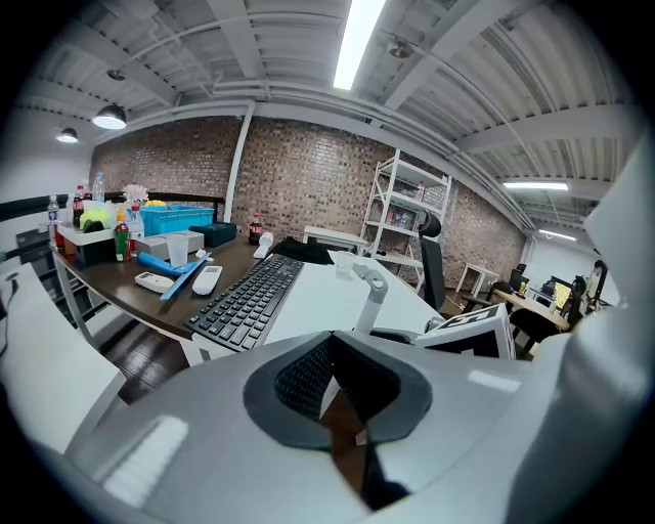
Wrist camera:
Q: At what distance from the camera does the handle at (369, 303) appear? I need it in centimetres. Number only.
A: 19.8
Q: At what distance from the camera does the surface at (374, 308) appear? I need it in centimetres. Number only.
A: 19.5
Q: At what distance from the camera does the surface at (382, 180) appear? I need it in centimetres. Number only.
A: 225.4
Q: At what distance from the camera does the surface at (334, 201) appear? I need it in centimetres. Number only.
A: 230.5
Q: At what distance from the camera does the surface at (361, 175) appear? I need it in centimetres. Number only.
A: 225.0
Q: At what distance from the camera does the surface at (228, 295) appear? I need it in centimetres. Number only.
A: 27.8
